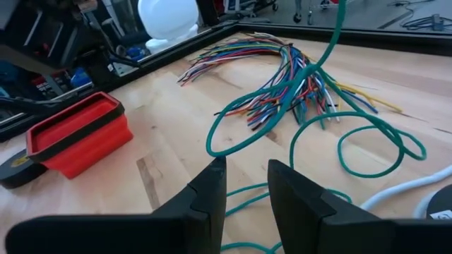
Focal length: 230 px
The separation between the fingertips and the small black spool at (19, 170) measures 14 in.
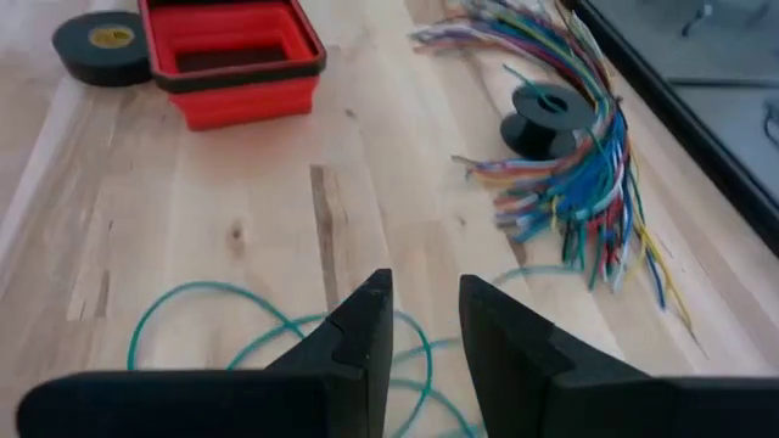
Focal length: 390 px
The separation between the fingertips and the small black spool at (537, 129) measures 10 in.
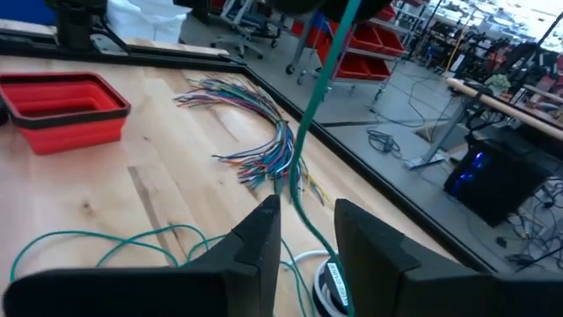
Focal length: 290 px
The separation between the fingertips and the red box at (54, 104) measures 17 in.
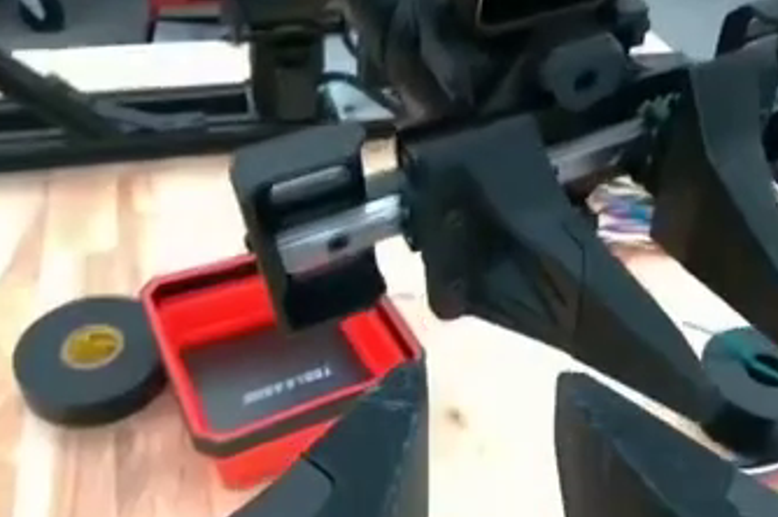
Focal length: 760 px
The separation between the fingertips and the small black spool at (776, 390) measures 13 in.
